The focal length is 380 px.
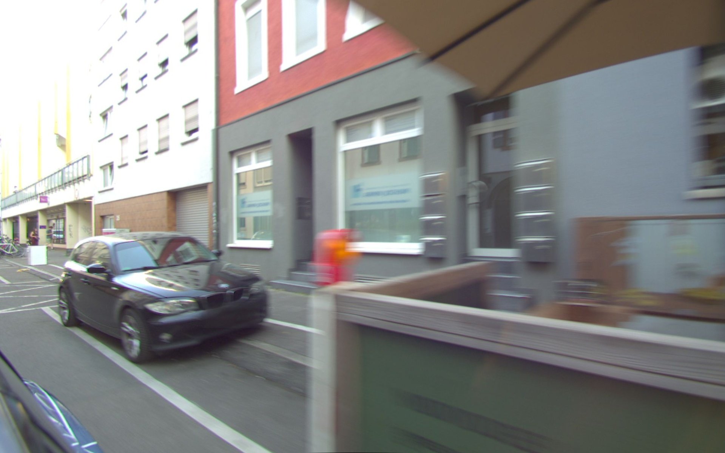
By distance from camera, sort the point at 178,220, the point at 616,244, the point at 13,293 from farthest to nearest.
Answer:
the point at 178,220 > the point at 13,293 > the point at 616,244

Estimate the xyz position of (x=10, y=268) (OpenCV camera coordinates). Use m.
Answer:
(-16.09, 1.97, 17.51)

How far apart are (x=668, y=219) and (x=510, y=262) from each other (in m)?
2.01

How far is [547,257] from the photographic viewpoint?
15.6 feet

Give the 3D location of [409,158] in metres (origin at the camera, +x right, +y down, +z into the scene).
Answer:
(0.96, -1.19, 6.90)

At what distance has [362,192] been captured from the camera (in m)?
7.41

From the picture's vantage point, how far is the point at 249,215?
391 inches

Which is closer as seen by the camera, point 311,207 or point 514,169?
point 514,169

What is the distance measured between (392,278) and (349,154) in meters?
2.73

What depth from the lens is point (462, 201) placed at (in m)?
5.92

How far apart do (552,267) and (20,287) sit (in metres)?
13.8

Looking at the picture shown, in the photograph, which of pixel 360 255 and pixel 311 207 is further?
pixel 311 207

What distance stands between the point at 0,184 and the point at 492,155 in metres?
60.4

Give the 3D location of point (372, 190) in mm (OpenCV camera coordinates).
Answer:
(296, -629, 7075)

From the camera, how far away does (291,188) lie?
8.45 metres

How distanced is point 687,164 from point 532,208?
156 centimetres

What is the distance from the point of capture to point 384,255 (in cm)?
656

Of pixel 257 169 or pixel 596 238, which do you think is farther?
pixel 257 169

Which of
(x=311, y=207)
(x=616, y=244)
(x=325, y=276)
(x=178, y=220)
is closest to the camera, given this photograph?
(x=616, y=244)

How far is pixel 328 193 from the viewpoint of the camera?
7.48 m

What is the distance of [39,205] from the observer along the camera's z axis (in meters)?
28.2

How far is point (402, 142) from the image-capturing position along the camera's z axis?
700cm

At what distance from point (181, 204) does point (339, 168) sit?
26.6 feet
